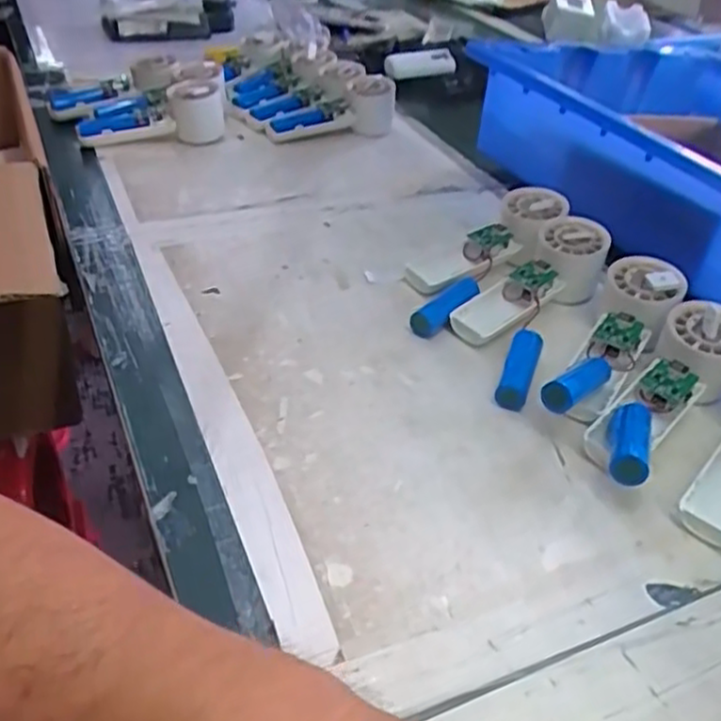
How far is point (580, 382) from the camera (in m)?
0.47
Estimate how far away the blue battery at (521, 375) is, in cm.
51.4
